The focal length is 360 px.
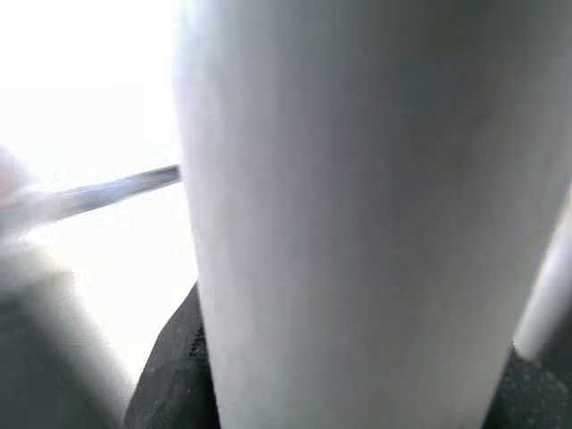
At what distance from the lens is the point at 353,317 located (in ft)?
0.158

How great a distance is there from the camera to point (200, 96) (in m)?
0.044

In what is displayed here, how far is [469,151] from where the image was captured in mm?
40

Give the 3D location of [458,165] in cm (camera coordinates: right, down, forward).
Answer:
(1.9, -0.5, 4.0)

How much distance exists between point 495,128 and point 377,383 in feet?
0.127

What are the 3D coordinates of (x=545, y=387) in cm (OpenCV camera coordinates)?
(4.4, 3.0, 6.2)

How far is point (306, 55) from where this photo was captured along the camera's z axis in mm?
37

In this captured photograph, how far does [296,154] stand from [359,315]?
0.023 meters

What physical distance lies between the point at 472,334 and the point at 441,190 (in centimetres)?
2.6

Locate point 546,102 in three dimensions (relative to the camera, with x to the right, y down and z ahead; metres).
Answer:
(0.029, -0.012, 0.040)

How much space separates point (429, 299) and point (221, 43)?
0.133 ft

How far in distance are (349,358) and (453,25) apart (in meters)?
0.043

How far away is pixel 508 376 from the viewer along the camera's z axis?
2.51 inches

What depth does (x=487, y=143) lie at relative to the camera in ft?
0.130

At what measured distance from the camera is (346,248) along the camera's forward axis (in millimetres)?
44

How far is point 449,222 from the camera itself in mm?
43

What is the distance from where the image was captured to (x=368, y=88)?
0.122 ft
